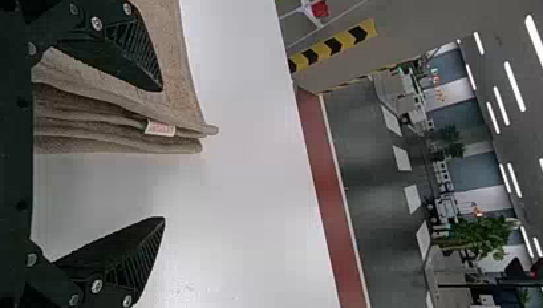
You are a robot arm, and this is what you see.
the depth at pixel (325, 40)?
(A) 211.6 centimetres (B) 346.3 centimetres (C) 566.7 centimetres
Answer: (A) 211.6 centimetres
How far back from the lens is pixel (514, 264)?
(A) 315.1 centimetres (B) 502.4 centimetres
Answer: (B) 502.4 centimetres
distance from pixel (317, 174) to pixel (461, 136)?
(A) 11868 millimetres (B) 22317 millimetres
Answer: (A) 11868 millimetres
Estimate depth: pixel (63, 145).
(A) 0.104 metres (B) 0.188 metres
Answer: (B) 0.188 metres
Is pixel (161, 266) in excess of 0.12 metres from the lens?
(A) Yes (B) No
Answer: (A) Yes
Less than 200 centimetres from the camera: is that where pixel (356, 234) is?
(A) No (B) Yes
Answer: (A) No
